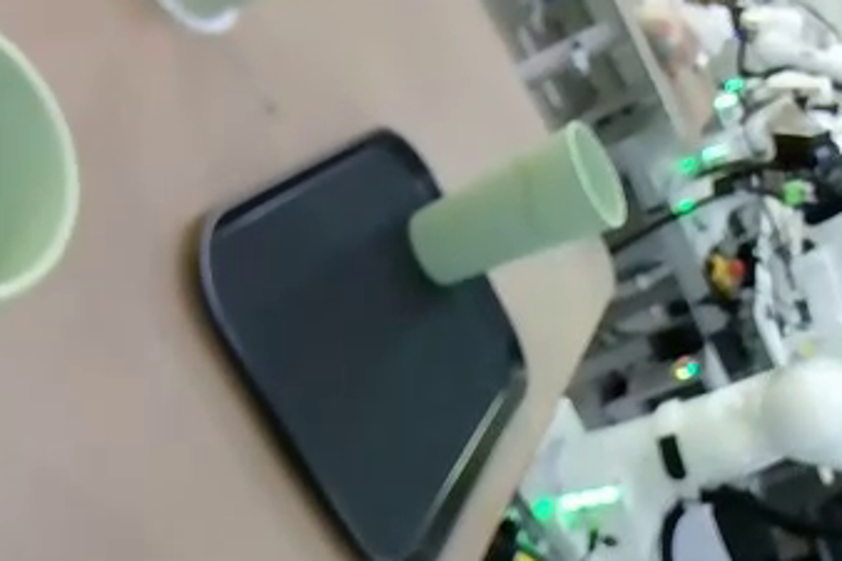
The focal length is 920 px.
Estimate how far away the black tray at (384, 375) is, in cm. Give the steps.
Physical size ≈ 25.8 cm
Edges: (284, 182), (459, 504)
Size in pixels = √((459 - 284)² + (504 - 182)²) = 366 px
Depth = focal length · physical size / size in pixels = 920 · 25.8 / 366 = 64.9 cm
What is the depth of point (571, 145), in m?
0.665
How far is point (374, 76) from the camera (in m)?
0.781
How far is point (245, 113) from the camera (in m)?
0.587
